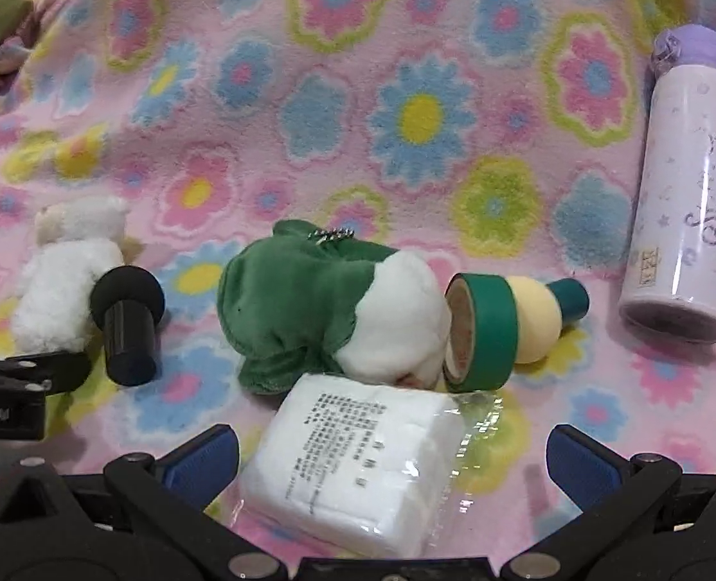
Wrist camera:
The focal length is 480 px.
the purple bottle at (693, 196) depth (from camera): 7.3 inches
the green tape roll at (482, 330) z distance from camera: 6.6 inches
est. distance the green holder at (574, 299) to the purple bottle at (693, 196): 3.1 inches
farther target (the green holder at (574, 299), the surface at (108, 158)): The surface at (108, 158)
